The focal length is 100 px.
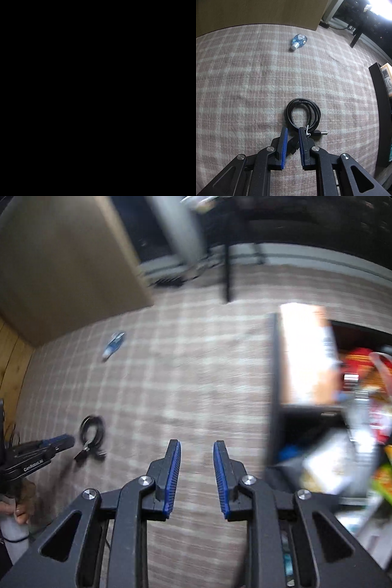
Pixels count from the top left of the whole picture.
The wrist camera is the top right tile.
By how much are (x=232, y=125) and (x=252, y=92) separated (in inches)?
2.35

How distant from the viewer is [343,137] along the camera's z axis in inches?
6.27

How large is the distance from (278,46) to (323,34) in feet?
0.518

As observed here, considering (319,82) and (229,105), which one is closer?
(229,105)

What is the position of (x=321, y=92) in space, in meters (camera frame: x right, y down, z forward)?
(0.050, -0.010, 0.173)

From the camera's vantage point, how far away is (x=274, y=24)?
8.11 inches

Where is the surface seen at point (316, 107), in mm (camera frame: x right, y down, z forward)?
(36, 15, 156)

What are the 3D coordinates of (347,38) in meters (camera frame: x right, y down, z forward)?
(0.197, -0.225, 0.275)

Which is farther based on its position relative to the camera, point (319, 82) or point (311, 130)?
point (319, 82)

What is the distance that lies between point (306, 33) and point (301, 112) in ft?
0.687

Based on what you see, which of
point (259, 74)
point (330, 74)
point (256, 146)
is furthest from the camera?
point (330, 74)

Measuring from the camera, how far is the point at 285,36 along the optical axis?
198 mm

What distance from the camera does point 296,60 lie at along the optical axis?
0.594ft

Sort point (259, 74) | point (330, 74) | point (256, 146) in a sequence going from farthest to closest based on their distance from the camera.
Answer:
1. point (330, 74)
2. point (259, 74)
3. point (256, 146)

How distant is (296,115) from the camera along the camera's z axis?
151 mm

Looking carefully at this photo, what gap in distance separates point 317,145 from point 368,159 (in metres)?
0.176

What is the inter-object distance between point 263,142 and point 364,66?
1.136 feet

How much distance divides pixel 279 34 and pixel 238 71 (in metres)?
0.131

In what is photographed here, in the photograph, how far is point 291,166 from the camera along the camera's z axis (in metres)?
0.124

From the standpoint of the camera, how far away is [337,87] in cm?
18.7

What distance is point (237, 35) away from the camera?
171 millimetres

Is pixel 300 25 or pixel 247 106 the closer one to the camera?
pixel 247 106

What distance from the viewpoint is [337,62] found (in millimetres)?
210
